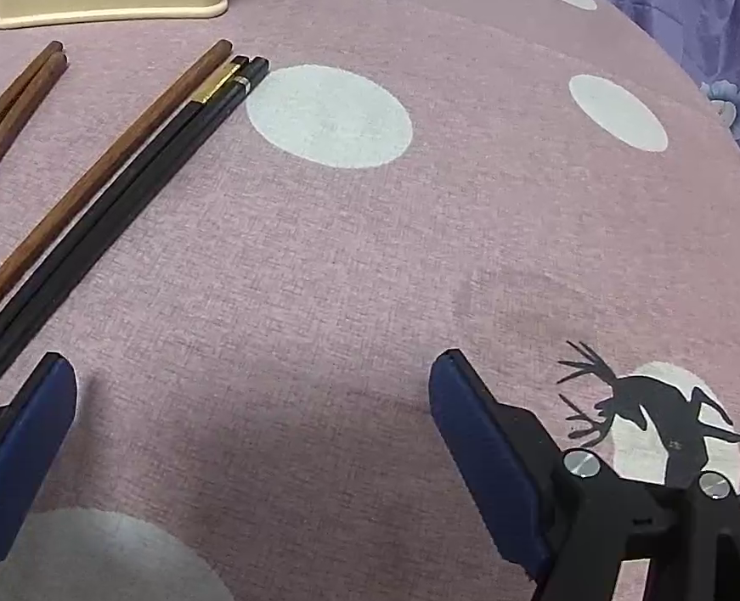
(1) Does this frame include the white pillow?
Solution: No
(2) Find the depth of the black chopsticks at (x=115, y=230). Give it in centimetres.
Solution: ~14.7 cm
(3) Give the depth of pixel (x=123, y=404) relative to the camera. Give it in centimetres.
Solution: ~12.2 cm
